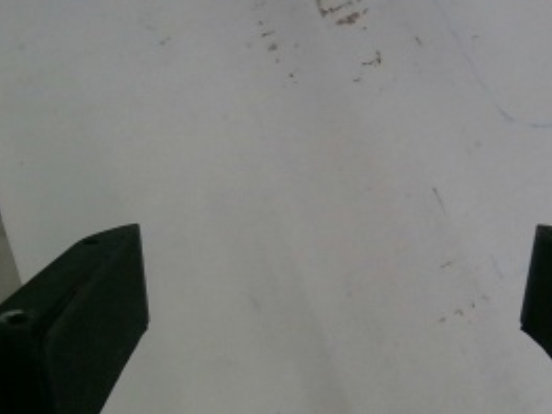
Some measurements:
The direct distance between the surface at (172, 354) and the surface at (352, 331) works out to 0.097 meters.
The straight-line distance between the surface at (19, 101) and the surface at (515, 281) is 0.308 meters.
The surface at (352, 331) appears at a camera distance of 0.243 meters.
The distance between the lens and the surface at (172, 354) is 0.239 meters.
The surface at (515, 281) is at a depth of 0.253 meters.
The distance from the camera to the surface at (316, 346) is 0.241 meters.
